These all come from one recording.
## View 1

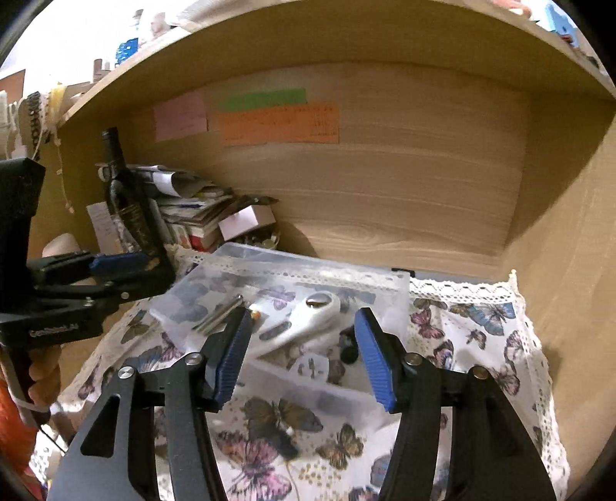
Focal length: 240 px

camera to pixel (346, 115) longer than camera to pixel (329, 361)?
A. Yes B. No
A

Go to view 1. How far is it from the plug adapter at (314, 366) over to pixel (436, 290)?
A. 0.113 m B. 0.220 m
B

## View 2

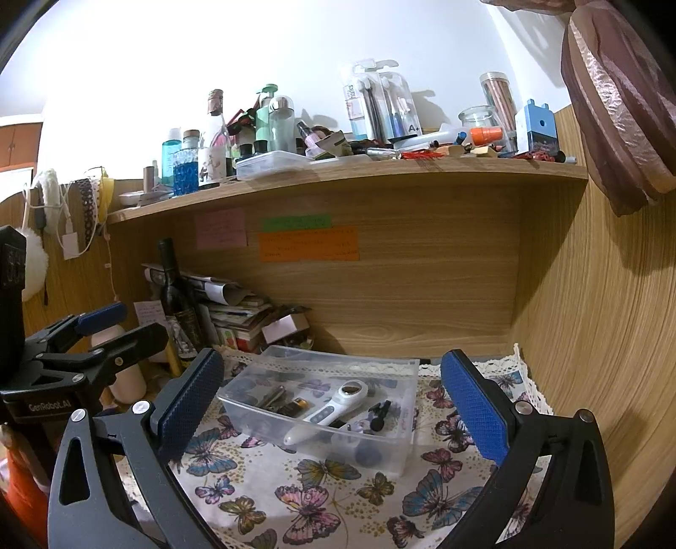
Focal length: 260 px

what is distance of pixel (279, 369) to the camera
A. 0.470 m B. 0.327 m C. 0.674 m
A

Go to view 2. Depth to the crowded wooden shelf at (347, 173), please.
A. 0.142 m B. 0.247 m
B

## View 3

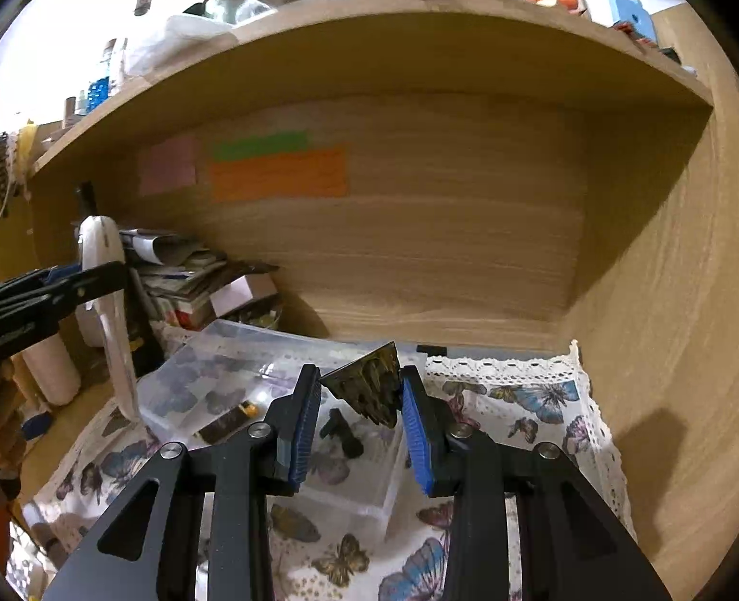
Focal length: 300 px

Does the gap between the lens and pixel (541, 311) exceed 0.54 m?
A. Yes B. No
B

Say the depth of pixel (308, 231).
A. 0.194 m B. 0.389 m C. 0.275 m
B

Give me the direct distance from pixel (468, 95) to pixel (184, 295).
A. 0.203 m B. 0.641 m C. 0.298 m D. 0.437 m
D

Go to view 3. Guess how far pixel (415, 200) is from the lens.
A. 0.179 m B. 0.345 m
B

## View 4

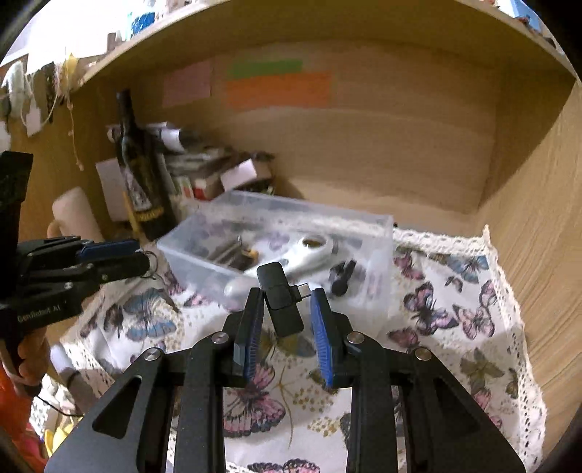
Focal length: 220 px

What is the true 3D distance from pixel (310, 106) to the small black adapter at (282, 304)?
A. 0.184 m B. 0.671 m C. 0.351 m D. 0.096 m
C

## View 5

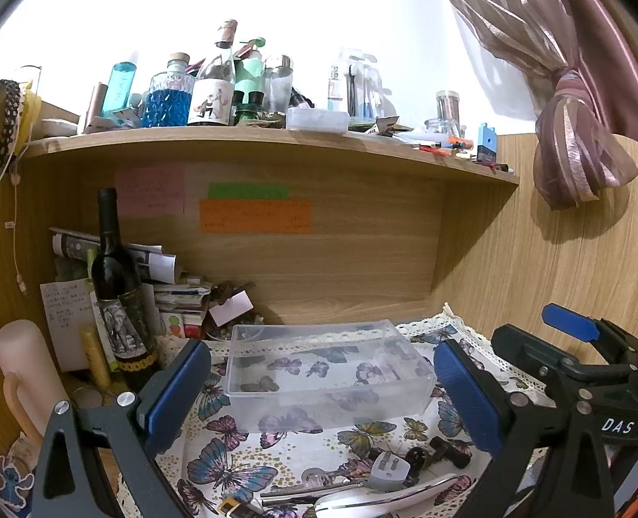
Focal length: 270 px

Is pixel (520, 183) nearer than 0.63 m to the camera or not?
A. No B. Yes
B

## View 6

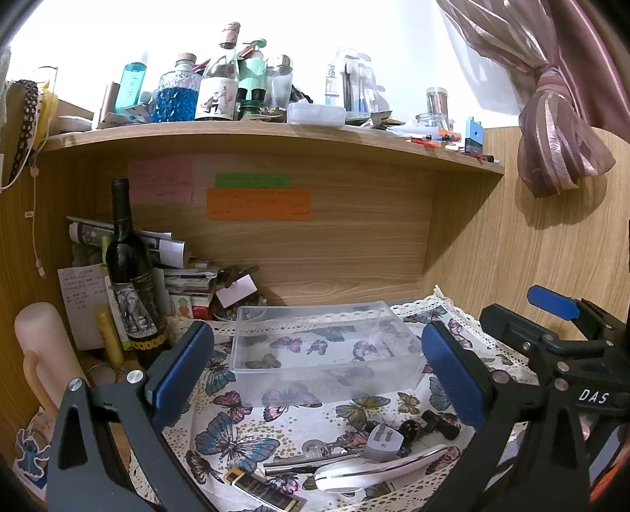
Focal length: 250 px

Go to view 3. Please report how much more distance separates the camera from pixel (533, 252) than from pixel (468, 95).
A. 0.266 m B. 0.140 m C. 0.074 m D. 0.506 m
C

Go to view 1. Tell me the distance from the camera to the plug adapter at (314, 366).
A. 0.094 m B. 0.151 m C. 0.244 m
C

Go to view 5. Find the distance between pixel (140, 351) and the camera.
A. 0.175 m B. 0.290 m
B

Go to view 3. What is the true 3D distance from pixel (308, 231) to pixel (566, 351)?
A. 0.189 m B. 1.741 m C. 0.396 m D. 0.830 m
C

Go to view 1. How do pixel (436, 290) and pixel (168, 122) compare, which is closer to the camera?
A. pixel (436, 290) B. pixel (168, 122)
A

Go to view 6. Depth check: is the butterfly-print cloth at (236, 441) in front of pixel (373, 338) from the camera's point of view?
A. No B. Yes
B

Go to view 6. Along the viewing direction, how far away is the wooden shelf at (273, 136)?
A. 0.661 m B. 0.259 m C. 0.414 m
B

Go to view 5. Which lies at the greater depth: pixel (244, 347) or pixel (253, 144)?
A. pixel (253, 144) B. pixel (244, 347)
B

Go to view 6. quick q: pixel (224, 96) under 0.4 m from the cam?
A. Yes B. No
A

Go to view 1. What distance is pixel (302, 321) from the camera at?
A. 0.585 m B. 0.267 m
B

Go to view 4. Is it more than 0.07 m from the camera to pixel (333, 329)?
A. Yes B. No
A

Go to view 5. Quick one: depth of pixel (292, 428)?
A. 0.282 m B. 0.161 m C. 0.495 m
A

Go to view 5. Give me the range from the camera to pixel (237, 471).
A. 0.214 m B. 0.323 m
A

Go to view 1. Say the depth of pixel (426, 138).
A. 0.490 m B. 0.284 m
B

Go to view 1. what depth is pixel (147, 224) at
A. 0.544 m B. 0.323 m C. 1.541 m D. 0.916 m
B

